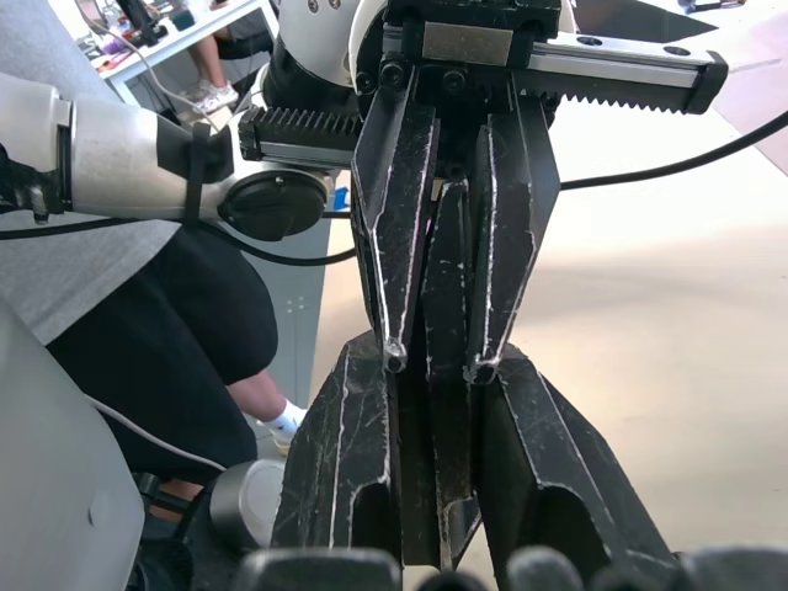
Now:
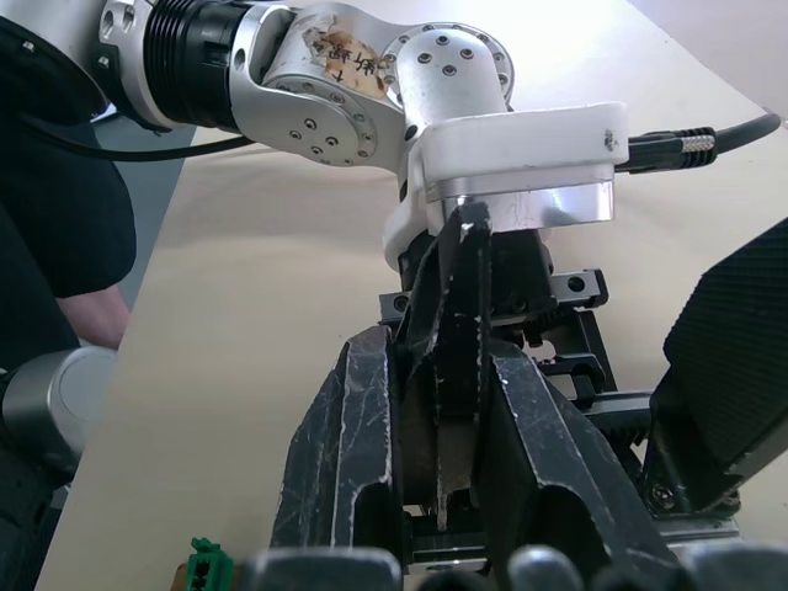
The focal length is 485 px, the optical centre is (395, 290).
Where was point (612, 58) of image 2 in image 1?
[682, 191]
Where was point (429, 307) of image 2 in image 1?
on the gripper
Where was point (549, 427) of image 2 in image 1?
on the gripper
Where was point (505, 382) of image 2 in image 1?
on the gripper
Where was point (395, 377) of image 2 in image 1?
on the gripper
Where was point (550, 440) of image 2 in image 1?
on the gripper
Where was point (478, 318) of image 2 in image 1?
on the gripper
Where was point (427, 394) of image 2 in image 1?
on the gripper
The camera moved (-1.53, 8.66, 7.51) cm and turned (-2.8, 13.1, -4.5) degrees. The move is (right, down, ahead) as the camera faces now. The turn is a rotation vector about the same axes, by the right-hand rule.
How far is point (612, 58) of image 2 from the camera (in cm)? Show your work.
Match in image 1: (682, 191)
Lens distortion: small
Without the rotation = (682, 191) rotated by (2.8, -13.1, 4.5) degrees = (557, 194)
Shift in y = 194 - 58 = 136 px
Pixels from centre = 194 - 290 = -96 px
Depth = (focal length × move down - pixels from centre × move ahead) / shift = (485 × 8.66 - (-96) × 7.51) / 136 = (4200.1 - (-720.96)) / 136 = 4921.06 / 136 = 36.2 cm
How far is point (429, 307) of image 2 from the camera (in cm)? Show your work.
Match in image 1: it moves with the camera, so can't triangulate
Estimated depth ≈ 7.4 cm
